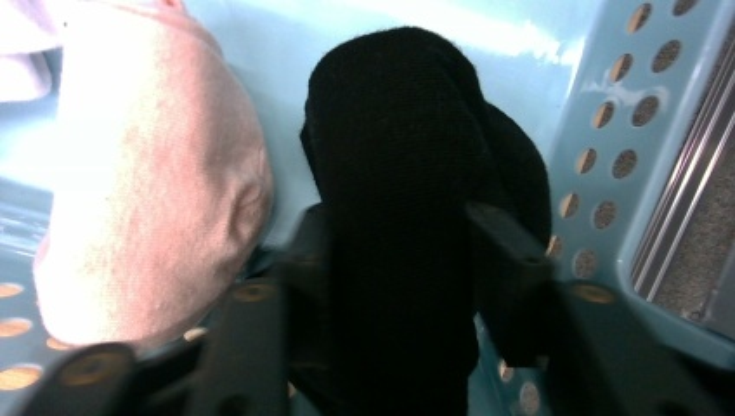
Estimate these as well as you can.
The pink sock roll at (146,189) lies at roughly 0.087 meters from the camera.
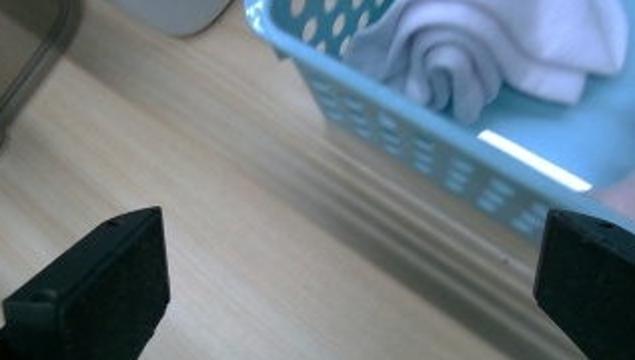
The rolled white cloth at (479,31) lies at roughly 0.152 meters from the camera.
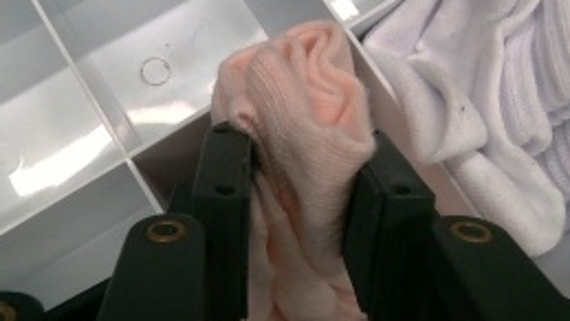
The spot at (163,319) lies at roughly 0.052 meters from the camera.
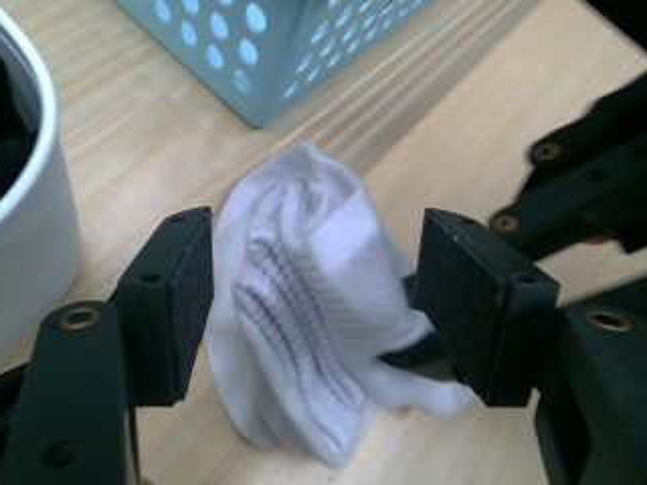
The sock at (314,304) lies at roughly 0.127 meters from the camera.
